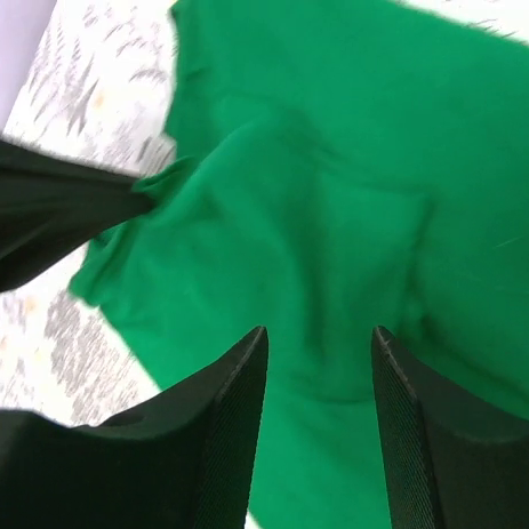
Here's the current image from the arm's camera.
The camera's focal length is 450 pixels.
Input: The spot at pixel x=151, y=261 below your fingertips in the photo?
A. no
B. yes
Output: A.
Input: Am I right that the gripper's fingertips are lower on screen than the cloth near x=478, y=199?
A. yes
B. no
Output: A.
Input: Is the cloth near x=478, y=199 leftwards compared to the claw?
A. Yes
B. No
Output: B.
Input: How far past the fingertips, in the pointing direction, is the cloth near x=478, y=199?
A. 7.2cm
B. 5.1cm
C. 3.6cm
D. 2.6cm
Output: B.
